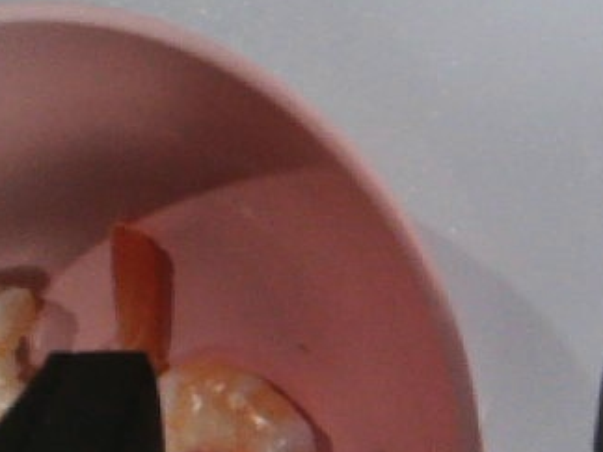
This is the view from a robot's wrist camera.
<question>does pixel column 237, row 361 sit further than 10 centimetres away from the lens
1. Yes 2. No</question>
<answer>1</answer>
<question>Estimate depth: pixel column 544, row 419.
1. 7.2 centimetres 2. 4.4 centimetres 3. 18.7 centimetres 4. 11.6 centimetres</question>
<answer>3</answer>
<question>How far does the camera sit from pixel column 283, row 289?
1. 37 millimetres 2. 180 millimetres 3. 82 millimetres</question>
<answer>2</answer>
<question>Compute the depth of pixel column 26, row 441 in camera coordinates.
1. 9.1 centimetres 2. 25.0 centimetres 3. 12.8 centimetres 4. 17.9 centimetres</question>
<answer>1</answer>
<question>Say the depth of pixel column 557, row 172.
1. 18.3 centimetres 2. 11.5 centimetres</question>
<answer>1</answer>
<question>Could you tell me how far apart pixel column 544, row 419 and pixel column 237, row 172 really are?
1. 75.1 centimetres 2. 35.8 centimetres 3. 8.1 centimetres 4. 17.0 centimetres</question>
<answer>3</answer>
